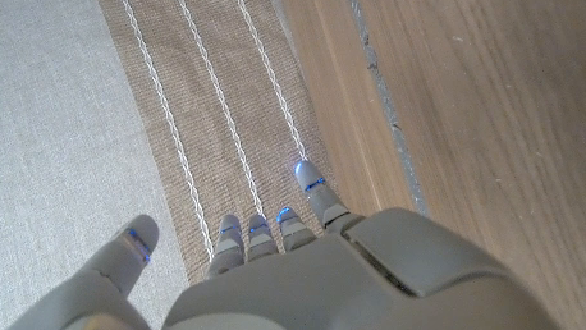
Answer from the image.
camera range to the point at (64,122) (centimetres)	51.4
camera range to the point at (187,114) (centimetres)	53.6
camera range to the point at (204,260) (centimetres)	48.7
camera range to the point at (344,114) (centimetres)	41.4
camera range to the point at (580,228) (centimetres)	15.5
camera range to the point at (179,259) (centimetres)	48.4
